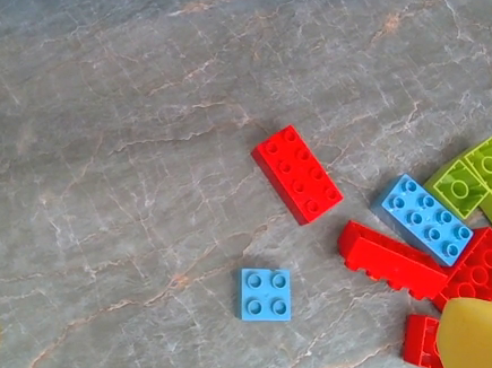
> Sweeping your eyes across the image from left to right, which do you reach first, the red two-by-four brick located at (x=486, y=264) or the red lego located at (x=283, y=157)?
The red lego.
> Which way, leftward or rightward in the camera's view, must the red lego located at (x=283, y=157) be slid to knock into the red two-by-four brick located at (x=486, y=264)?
Rightward.
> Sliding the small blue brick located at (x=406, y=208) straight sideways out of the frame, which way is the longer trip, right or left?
Left.
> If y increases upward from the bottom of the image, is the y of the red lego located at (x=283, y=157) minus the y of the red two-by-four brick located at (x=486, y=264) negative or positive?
Positive.
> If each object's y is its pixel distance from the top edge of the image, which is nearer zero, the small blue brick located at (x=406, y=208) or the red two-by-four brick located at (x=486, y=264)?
The small blue brick.
